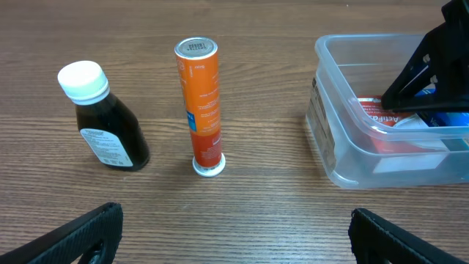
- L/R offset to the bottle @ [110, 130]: 11 centimetres to the left.
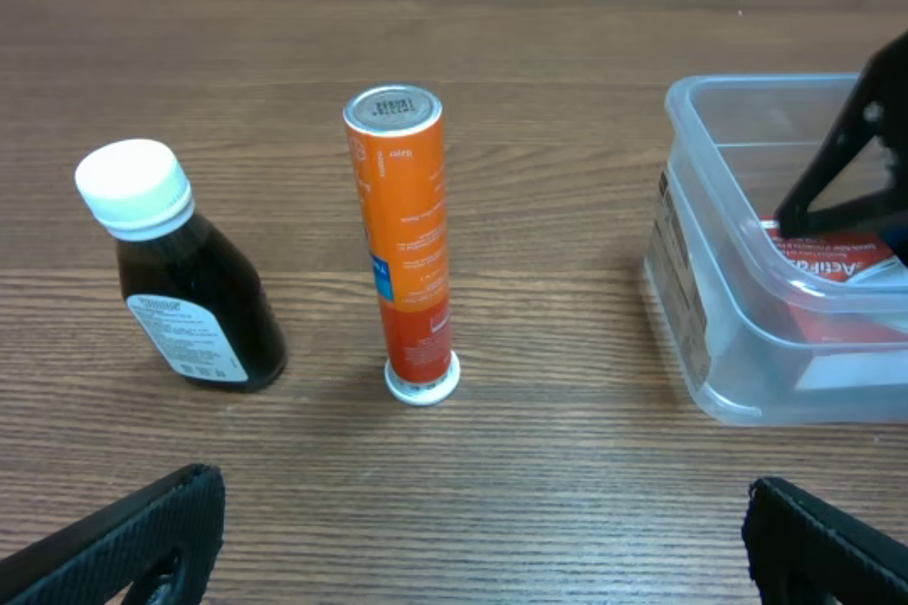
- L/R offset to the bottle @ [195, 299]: 11 centimetres to the left.
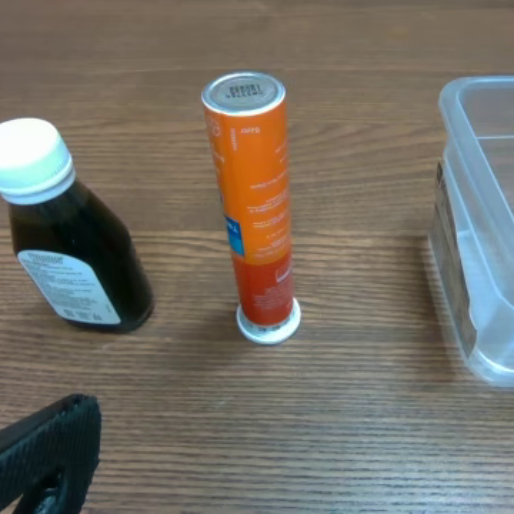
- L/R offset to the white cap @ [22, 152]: 11 centimetres to the left.
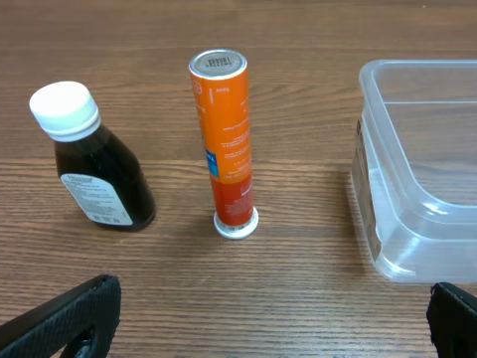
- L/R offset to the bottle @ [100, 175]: 11 centimetres to the left.
